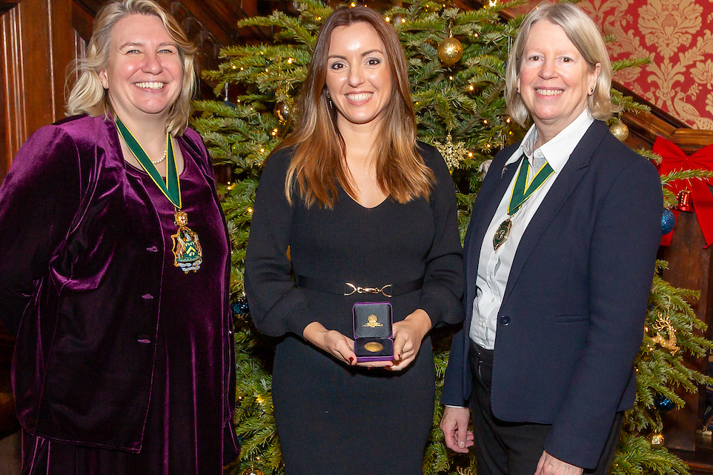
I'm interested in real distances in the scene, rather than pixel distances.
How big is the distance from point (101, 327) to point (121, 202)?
0.96 ft

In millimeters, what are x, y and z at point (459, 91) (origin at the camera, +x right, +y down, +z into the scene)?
(334, -472, 2301)

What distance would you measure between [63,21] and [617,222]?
198cm

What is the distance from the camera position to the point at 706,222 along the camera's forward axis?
2901 millimetres

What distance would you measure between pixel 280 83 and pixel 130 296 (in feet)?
2.96

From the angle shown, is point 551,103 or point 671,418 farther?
point 671,418

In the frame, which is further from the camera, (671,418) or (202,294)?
(671,418)

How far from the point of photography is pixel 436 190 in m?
1.82

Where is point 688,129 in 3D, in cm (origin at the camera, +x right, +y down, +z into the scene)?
(142, -46, 308)

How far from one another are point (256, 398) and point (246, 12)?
179cm

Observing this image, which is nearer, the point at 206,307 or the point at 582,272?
the point at 582,272

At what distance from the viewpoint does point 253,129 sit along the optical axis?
247 centimetres

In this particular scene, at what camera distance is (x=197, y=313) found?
5.80 ft

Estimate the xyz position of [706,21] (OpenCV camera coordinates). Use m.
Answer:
(2.06, -1.27, 4.22)

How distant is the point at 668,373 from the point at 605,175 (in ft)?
3.98

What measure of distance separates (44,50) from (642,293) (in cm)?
208

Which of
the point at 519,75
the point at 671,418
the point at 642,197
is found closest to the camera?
the point at 642,197

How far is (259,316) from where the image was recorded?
1685mm

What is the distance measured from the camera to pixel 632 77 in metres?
4.38

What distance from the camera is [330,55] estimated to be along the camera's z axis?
175cm

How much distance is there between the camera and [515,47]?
1.72 metres

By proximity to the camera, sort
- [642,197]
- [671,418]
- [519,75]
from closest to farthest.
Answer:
[642,197], [519,75], [671,418]

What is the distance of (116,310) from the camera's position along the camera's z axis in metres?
1.63
